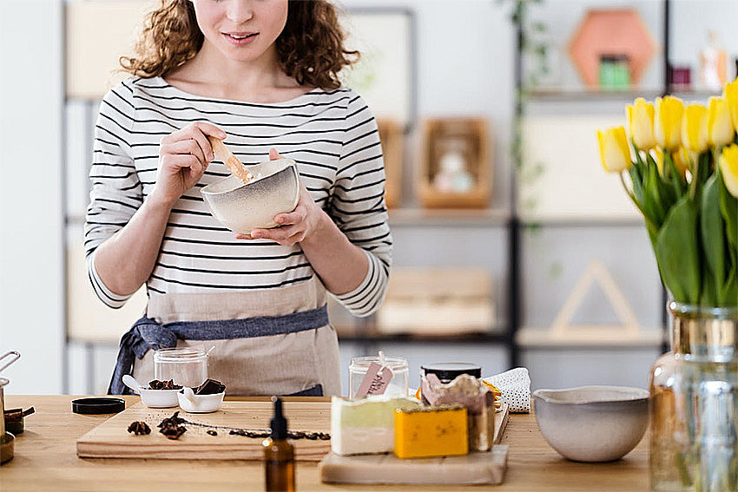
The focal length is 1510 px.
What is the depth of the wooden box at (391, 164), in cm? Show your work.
Edges: (388, 120), (397, 207)
True span ≈ 28.1 cm
Span in the image = sqrt((397 - 388)^2 + (207 - 120)^2) = 87 px
Distance = focal length * true span / span in the image = 1510 * 28.1 / 87 = 487.7 cm
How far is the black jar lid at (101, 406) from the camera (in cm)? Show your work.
Edges: (71, 405), (125, 405)
True span ≈ 7.5 cm
Span in the image = 125 - 71 = 54 px
Distance = focal length * true span / span in the image = 1510 * 7.5 / 54 = 209.7 cm
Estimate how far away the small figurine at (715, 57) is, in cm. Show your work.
Edges: (713, 31), (713, 90)
True span ≈ 18.4 cm
Span in the image = 90 - 31 = 59 px
Distance = focal length * true span / span in the image = 1510 * 18.4 / 59 = 470.9 cm
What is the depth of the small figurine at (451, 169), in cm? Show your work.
Edges: (453, 138), (453, 193)
True span ≈ 17.2 cm
Span in the image = 193 - 138 = 55 px
Distance = focal length * true span / span in the image = 1510 * 17.2 / 55 = 472.2 cm
